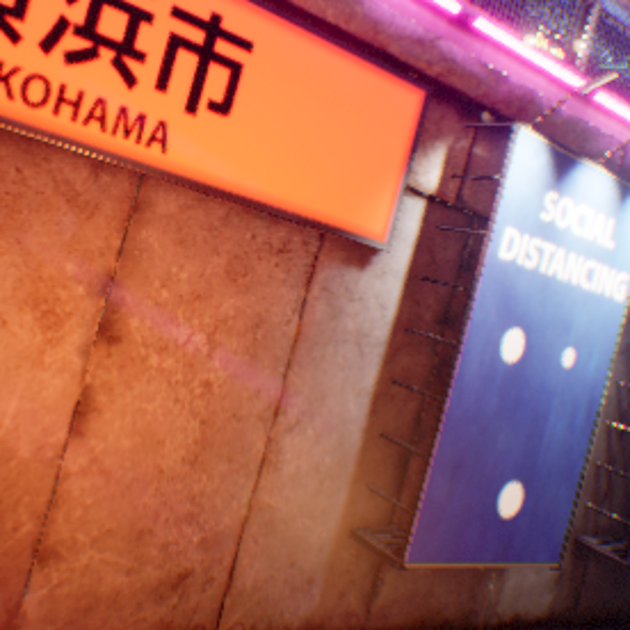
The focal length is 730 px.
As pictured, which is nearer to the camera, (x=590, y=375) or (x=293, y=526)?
(x=293, y=526)

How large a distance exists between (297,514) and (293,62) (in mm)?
4298

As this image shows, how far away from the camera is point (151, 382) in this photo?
239 inches

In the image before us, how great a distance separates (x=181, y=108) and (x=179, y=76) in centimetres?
25

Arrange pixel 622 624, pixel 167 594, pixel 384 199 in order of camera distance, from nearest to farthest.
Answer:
pixel 167 594 < pixel 384 199 < pixel 622 624

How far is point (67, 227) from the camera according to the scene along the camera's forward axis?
207 inches

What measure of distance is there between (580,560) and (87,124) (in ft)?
30.0

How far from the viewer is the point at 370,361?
774 cm

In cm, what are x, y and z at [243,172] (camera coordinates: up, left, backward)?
(121, 62, -604)

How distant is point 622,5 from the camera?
35.4 meters

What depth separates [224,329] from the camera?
254 inches

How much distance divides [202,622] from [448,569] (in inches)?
132

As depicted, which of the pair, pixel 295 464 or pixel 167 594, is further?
pixel 295 464

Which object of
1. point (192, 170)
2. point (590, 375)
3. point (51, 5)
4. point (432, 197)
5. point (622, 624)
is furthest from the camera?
point (622, 624)

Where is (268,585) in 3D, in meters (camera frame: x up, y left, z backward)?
(-2.55, 0.52, -7.43)

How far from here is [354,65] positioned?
6.57m

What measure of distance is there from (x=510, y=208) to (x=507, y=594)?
515 cm

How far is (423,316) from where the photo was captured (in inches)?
319

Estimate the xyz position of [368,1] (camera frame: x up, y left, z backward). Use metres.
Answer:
(2.83, -0.46, -6.44)

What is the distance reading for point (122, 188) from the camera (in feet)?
18.0

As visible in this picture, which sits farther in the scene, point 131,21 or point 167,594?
point 167,594

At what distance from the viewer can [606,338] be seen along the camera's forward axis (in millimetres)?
9106

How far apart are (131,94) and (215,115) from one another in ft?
2.55
